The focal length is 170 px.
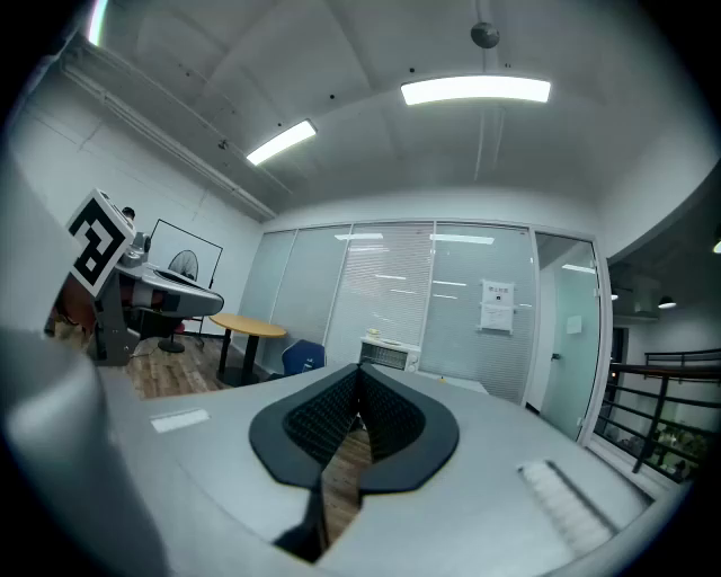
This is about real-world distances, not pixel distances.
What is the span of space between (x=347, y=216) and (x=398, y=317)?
5.120 ft

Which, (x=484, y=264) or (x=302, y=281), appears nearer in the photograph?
(x=484, y=264)

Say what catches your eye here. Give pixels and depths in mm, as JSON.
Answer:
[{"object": "toaster oven", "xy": [391, 354], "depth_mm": 1048}]

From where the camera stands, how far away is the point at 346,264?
2.116 m

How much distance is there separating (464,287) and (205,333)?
4039 millimetres

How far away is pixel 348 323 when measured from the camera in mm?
1886

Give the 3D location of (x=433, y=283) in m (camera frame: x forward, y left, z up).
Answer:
(1.630, -0.732, 0.000)

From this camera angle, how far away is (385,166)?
7.637 feet

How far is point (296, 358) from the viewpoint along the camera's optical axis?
1.429 m

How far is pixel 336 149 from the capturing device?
7.639ft

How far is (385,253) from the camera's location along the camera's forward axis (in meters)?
1.937

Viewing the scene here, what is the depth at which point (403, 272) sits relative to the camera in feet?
5.858

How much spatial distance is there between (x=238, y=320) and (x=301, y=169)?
2695 mm

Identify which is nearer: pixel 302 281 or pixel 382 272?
pixel 382 272

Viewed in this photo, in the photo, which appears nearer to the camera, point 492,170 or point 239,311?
point 492,170

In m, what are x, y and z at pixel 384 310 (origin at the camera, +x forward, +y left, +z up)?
(1.761, -0.255, -0.286)

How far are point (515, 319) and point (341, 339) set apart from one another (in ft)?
5.848

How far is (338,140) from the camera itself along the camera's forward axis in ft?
7.084
